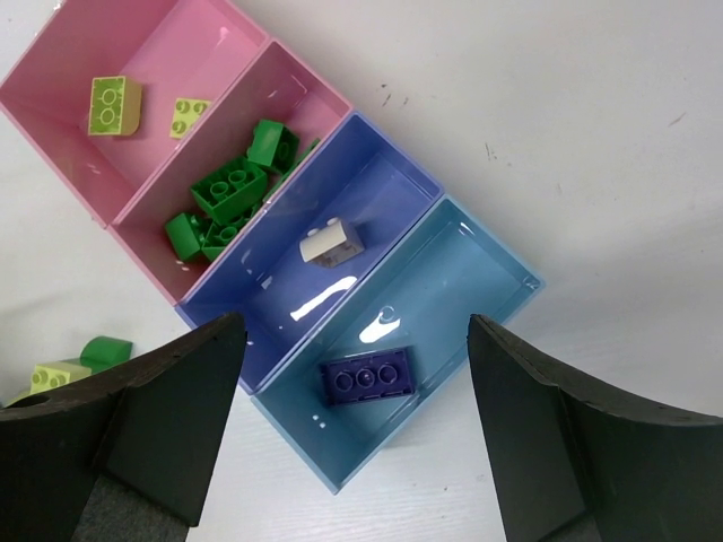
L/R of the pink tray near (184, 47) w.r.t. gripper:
left
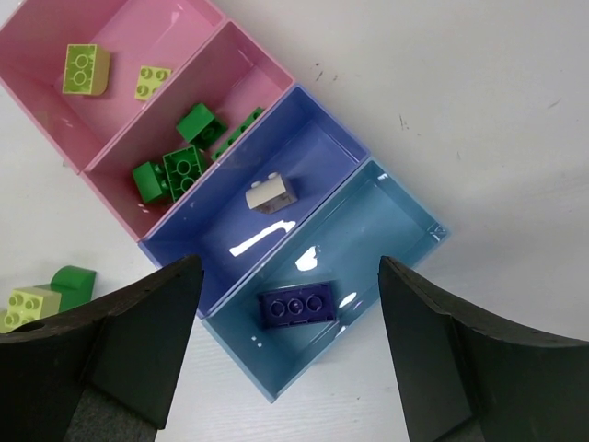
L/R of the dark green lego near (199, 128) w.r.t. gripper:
left
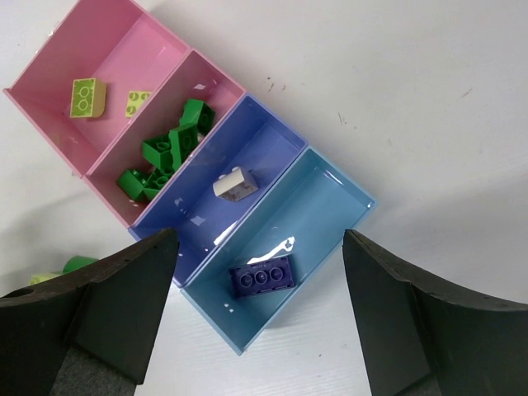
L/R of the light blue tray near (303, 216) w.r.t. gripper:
right
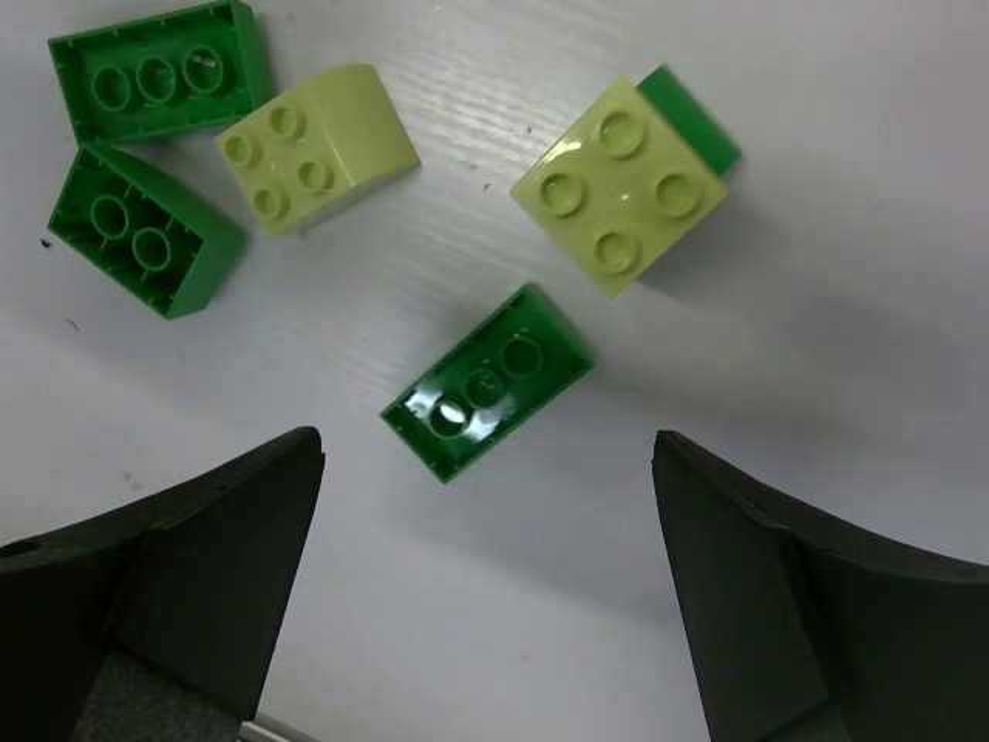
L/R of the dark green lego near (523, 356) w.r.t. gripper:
right
